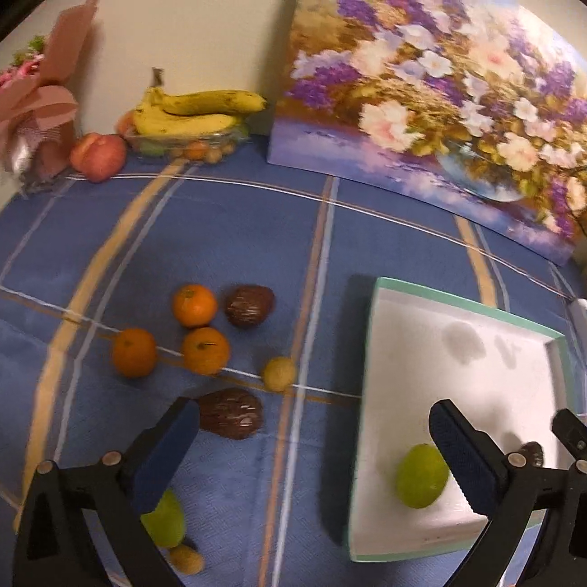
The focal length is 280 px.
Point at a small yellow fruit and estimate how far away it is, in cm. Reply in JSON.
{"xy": [278, 373], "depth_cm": 20.0}
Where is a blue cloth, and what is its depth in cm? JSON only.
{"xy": [216, 225], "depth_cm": 27.9}
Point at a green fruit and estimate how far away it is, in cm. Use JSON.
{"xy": [421, 475], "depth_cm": 16.0}
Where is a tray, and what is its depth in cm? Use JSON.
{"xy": [463, 304], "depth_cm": 25.6}
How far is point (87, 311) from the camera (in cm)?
20.7
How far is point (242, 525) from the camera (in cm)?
15.7
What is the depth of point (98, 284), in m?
0.222
